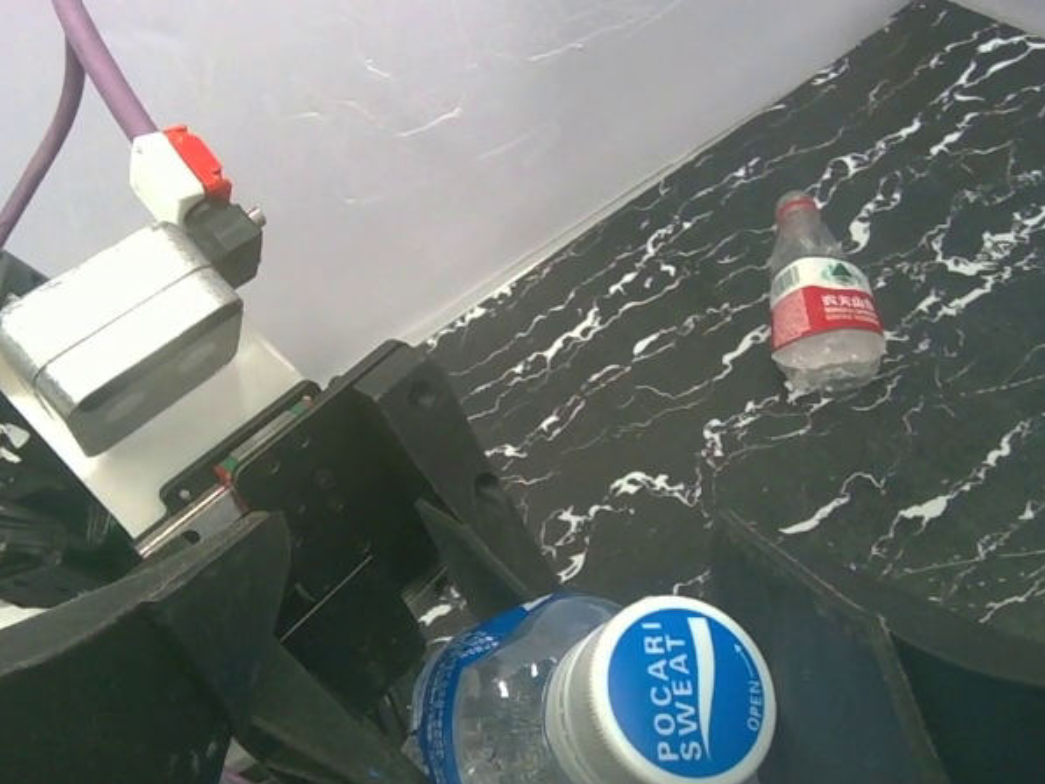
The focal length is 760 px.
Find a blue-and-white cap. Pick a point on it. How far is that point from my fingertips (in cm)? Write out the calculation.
Where the fingertips would meet: pixel (496, 526), depth ~ 14.9 cm
Blue-and-white cap: pixel (661, 691), depth ~ 11.0 cm
Ahead = object depth - fingertip depth = 11.0 - 14.9 = -3.9 cm
Right of the fingertips ~ 2.5 cm
Down from the fingertips ~ 1.9 cm
Total distance = sqrt(ahead**2 + right**2 + down**2) = sqrt((-3.9)**2 + 2.5**2 + 1.9**2) = 5.0 cm
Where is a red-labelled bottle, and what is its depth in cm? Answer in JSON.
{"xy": [828, 325], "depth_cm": 51.0}
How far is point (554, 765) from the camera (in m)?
0.13
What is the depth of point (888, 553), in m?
0.47
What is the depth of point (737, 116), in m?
0.72
